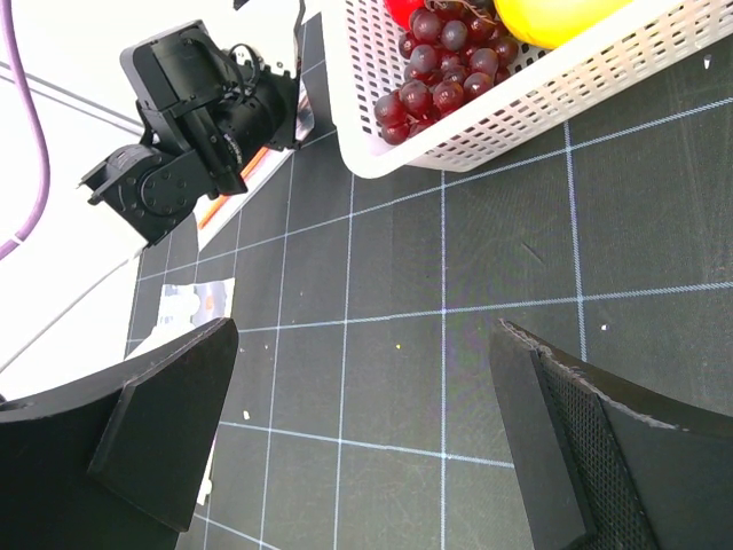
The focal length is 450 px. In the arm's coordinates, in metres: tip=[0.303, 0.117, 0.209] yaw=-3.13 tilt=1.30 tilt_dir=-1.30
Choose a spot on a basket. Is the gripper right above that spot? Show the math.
Basket: pixel (632, 56)
Where the gripper would land: (569, 375)
Error right in the image ≈ 0.077 m
Error up in the image ≈ 0.165 m
Image right, in the arm's axes = (cos(yaw), sin(yaw)) = (cos(-3.13), sin(-3.13)) = (-1.000, -0.012)
Image up, in the arm's axes = (-sin(yaw), cos(yaw)) = (0.012, -1.000)
Move = error right × image right + error up × image up = 0.077 × (-1.000, -0.012) + 0.165 × (0.012, -1.000) = (-0.075, -0.166) m
Target = tip + move = (0.303, 0.117) + (-0.075, -0.166) = (0.228, -0.049) m
Length of the move = √((-0.075)² + (-0.166)²) = 0.182 m
Lined up (within 0.02 m)? 0.182 ≥ 0.02, so no
